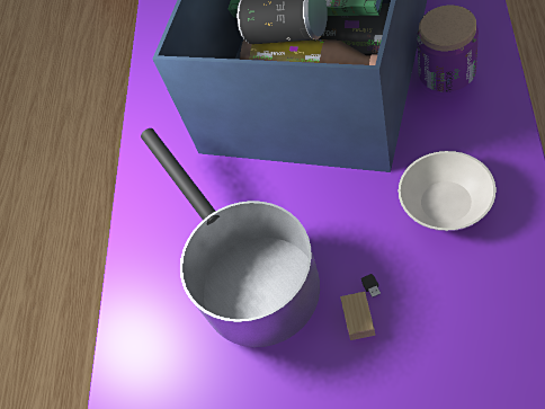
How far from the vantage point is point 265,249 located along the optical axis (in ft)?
3.32

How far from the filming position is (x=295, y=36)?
1.01 m

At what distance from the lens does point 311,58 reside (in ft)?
3.44

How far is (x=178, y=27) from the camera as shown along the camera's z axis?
99.8cm

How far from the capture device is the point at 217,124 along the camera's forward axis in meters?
1.04

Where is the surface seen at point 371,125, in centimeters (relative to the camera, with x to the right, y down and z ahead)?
(12.9, -10.4, 95.8)

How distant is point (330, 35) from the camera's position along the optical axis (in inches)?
43.37

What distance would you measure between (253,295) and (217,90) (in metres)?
0.28

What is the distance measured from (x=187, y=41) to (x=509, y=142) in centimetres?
47.6

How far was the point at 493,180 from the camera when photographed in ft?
3.16

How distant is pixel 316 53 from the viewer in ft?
3.44

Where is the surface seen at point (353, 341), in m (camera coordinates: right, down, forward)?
(0.102, 0.175, 0.922)

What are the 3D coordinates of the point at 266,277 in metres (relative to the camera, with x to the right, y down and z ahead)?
(-0.009, 0.101, 0.989)

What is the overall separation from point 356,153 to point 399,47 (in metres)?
0.15

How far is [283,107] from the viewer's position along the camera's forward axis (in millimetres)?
970
